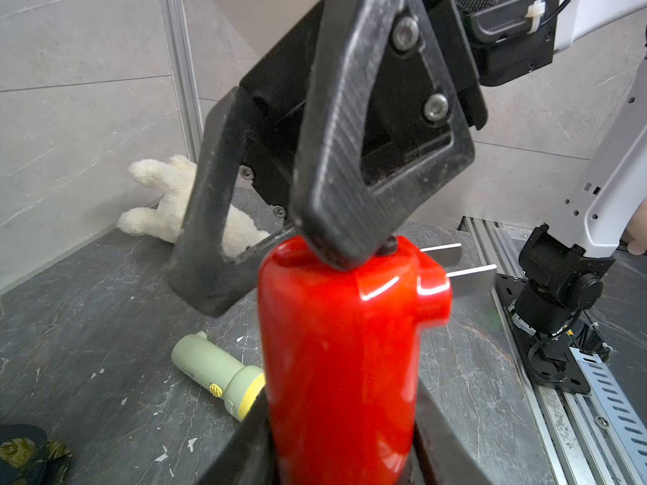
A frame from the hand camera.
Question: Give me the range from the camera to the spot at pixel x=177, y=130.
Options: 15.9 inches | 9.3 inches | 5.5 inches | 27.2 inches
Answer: 27.2 inches

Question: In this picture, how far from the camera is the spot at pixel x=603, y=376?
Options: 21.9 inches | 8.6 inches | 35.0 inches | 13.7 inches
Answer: 13.7 inches

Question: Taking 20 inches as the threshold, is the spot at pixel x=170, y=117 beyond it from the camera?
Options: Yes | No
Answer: Yes

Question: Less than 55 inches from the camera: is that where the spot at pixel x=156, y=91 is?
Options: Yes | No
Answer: Yes

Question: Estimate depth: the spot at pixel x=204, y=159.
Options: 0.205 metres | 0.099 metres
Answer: 0.099 metres

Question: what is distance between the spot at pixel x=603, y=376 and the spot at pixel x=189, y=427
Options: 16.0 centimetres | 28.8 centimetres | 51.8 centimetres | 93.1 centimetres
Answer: 51.8 centimetres

